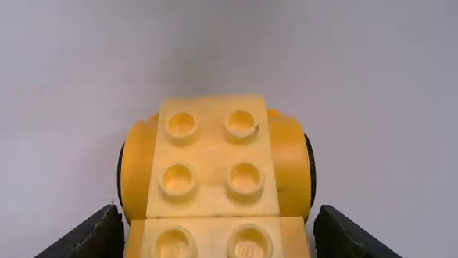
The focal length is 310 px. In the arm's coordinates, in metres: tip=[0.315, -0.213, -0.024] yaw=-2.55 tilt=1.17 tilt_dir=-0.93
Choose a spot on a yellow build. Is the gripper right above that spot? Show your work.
Yellow build: pixel (216, 183)
Going straight down, the gripper lands at: (216, 223)
Error right in the image ≈ 0.003 m
Error up in the image ≈ 0.001 m
Image right, in the arm's axes = (cos(yaw), sin(yaw)) = (cos(-2.55), sin(-2.55)) = (-0.830, -0.558)
Image up, in the arm's axes = (-sin(yaw), cos(yaw)) = (0.558, -0.830)
Move = error right · image right + error up · image up = 0.003 · (-0.830, -0.558) + 0.001 · (0.558, -0.830) = (-0.002, -0.003) m
Goal = tip + move = (0.315, -0.213) + (-0.002, -0.003) = (0.313, -0.216) m
Distance to move = √((-0.002)² + (-0.003)²) = 0.004 m
Lined up (within 0.02 m)? 0.004 < 0.02, so yes
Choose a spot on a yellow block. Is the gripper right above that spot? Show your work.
Yellow block: pixel (213, 168)
Going straight down, the gripper lands at: (216, 223)
Error right in the image ≈ 0.002 m
Error up in the image ≈ 0.005 m
Image right, in the arm's axes = (cos(yaw), sin(yaw)) = (cos(-2.55), sin(-2.55)) = (-0.830, -0.558)
Image up, in the arm's axes = (-sin(yaw), cos(yaw)) = (0.558, -0.830)
Move = error right · image right + error up · image up = 0.002 · (-0.830, -0.558) + 0.005 · (0.558, -0.830) = (0.001, -0.005) m
Goal = tip + move = (0.315, -0.213) + (0.001, -0.005) = (0.316, -0.218) m
Distance to move = √(0.001² + (-0.005)²) = 0.005 m
Lined up (within 0.02 m)? 0.005 < 0.02, so yes
